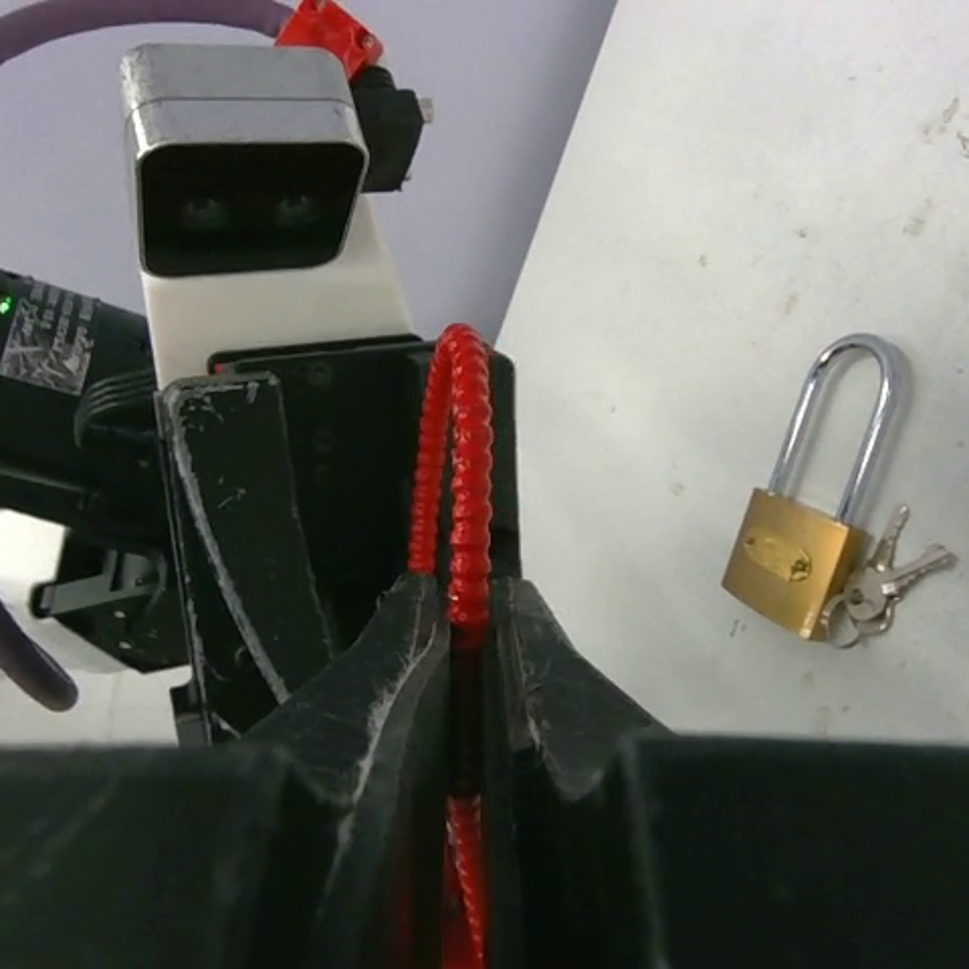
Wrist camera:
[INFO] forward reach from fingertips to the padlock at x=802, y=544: 11.6 cm
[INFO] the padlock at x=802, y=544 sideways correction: 12.5 cm to the right
